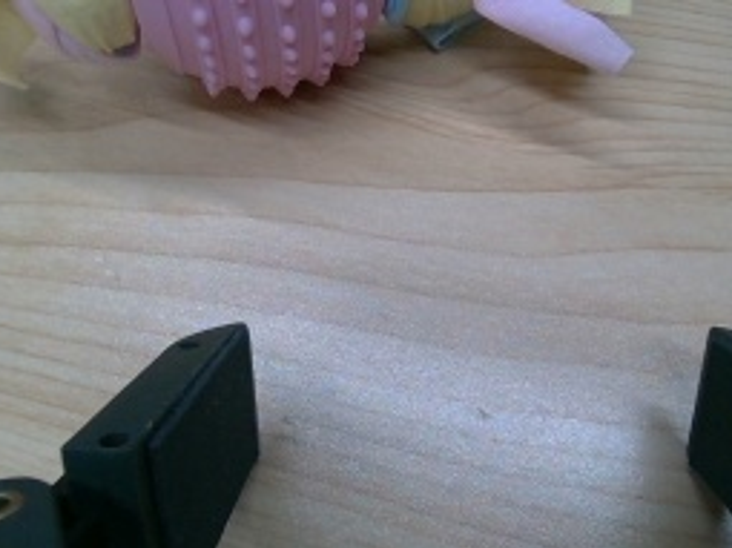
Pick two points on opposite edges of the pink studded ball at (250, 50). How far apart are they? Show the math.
Actual size ≈ 4.0 cm
Edges: (150, 50), (360, 50)
Size in the image = 360 − 150 = 210 px
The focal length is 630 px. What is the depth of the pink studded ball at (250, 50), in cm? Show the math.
Depth = focal length × actual size / size in the image = 630 × 4.0 / 210 = 12.0 cm
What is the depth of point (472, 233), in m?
0.12
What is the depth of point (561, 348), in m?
0.11
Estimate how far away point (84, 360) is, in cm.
11.0
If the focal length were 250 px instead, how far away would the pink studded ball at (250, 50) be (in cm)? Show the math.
Depth = focal length × actual size / size in the image = 250 × 4.0 / 210 = 4.8 cm
